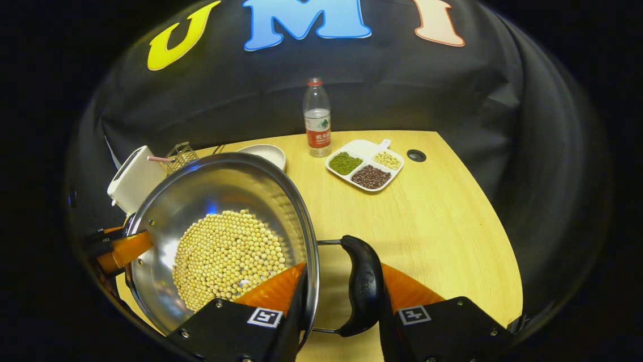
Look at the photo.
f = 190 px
What is the depth value of the spot at pixel x=486, y=219?
A: 43.9 centimeters
B: 15.8 centimeters
C: 26.3 centimeters
D: 9.4 centimeters
C
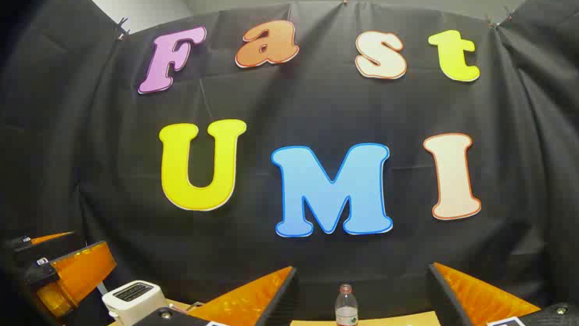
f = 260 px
What is the depth value of the spot at pixel x=333, y=168?
A: 131.4 centimeters
B: 71.3 centimeters
C: 242.4 centimeters
B
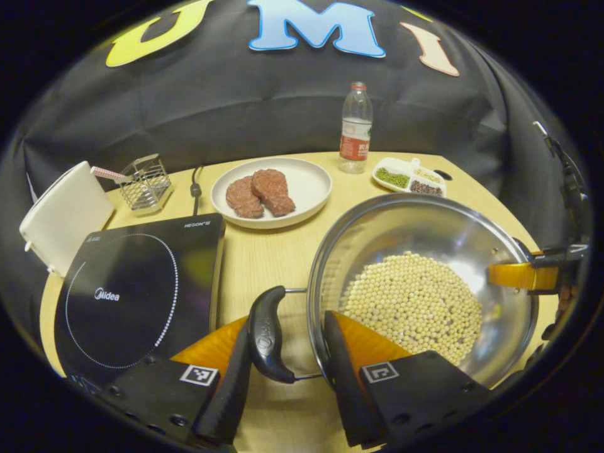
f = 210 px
What is the depth value of the spot at pixel x=238, y=365?
A: 7.5 centimeters
B: 4.2 centimeters
C: 2.3 centimeters
A
